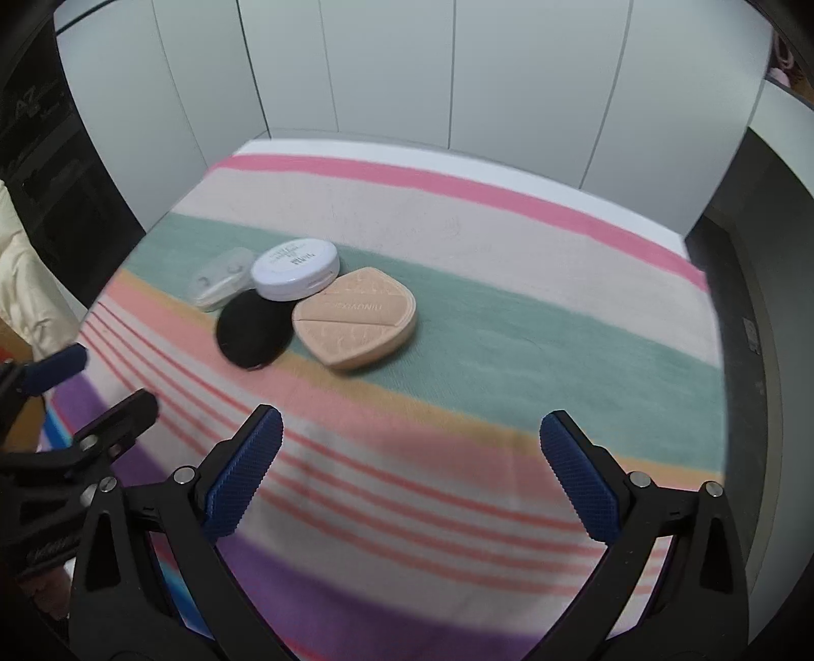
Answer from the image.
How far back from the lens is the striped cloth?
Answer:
Approximately 12.5 cm.
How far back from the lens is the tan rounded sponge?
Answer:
Approximately 16.0 cm.
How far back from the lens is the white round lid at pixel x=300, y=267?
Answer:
Approximately 17.2 cm.
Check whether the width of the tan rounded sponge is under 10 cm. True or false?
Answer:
True.
